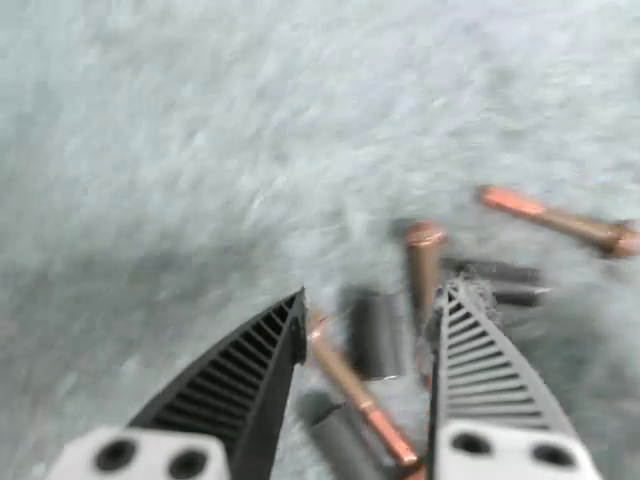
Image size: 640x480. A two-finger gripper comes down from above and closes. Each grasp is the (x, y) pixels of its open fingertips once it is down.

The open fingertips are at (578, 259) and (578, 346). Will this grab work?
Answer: No

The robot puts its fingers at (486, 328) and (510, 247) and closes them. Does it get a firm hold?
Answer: Yes

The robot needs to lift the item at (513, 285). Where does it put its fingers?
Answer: [[489, 331], [494, 244]]

